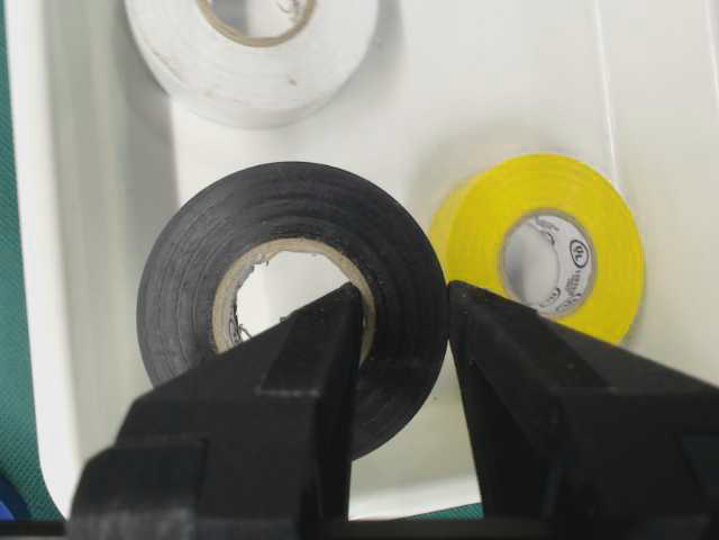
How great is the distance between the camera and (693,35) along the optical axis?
263mm

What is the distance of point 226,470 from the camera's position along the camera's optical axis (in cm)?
7.7

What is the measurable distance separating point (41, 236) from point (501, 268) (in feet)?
0.459

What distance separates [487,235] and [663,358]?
85 millimetres

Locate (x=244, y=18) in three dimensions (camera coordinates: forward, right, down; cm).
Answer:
(23.8, -3.6, -8.6)

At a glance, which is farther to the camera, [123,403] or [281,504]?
[123,403]

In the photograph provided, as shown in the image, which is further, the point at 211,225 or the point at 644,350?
the point at 644,350

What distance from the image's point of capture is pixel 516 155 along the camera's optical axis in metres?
0.266

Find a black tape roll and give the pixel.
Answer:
(294, 295)

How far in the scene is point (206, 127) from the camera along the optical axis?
23.5 cm

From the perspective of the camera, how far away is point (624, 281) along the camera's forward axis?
0.253 meters

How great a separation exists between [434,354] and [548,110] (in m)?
0.161

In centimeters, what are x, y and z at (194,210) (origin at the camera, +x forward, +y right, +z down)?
(14.6, -3.2, -1.4)

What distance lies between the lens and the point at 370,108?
251mm

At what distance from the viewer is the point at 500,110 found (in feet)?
0.870

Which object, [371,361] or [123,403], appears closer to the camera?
[371,361]

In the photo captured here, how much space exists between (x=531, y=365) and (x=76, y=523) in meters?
0.059

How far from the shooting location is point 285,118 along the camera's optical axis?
0.770ft
